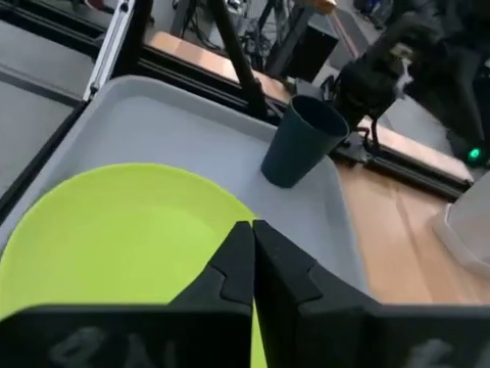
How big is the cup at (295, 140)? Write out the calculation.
Real size: about 12.3 cm
Edge pixels: (263, 173), (331, 105)
Apparent size = sqrt((331 - 263)^2 + (173 - 105)^2) = 96 px
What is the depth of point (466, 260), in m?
0.497
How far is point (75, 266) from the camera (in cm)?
26.7
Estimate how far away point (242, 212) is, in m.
0.361
